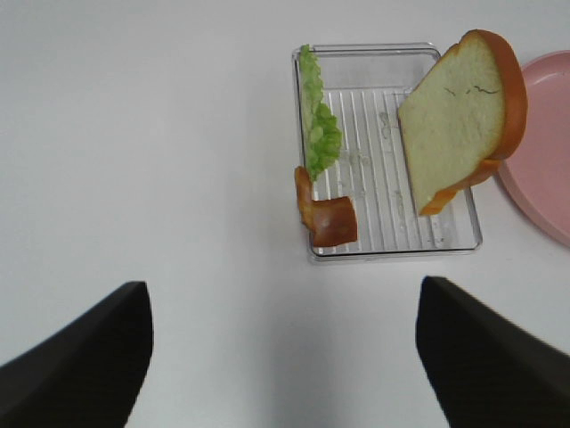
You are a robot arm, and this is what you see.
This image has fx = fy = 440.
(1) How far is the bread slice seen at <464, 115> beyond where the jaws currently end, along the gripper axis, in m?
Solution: About 0.218 meters along the axis.
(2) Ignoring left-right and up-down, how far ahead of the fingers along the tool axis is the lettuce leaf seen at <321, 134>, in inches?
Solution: 9.1 inches ahead.
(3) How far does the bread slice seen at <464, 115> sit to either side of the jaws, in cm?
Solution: That's 13.5 centimeters right.
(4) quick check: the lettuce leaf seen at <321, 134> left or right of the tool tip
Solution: It's right for the lettuce leaf seen at <321, 134>.
